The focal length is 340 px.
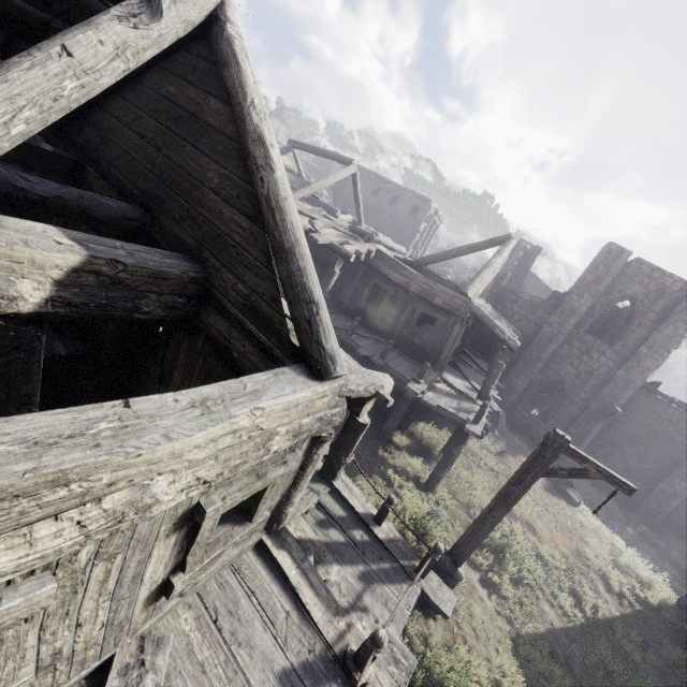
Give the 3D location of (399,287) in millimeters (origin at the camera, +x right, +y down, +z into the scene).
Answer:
(2323, -2323, 14156)

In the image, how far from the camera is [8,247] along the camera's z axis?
3.04 meters

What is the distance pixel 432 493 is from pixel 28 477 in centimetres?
1207

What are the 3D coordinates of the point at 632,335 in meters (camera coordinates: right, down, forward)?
(16.69, -0.46, 19.81)

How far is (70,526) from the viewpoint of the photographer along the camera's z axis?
1.95 meters

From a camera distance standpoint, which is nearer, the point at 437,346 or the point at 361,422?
the point at 361,422

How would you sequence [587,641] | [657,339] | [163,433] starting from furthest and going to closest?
1. [657,339]
2. [587,641]
3. [163,433]

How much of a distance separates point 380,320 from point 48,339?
10793 millimetres

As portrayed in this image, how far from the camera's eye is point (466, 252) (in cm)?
1598

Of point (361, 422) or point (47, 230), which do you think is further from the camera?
point (361, 422)

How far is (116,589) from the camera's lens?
290cm

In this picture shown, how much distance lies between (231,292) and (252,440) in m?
2.24

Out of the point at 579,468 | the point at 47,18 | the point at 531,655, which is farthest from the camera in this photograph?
the point at 531,655

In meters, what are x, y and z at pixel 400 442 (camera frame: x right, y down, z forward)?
(2.29, 3.97, 13.73)

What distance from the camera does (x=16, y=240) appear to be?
308cm

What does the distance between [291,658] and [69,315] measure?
480cm

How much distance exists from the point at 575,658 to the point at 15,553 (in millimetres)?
12705

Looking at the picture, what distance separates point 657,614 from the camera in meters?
11.5

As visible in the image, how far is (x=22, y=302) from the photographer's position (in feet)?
10.8

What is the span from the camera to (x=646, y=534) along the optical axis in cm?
1859

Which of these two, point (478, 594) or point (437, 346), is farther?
point (437, 346)

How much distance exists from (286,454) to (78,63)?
170 inches

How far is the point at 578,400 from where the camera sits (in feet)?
69.5
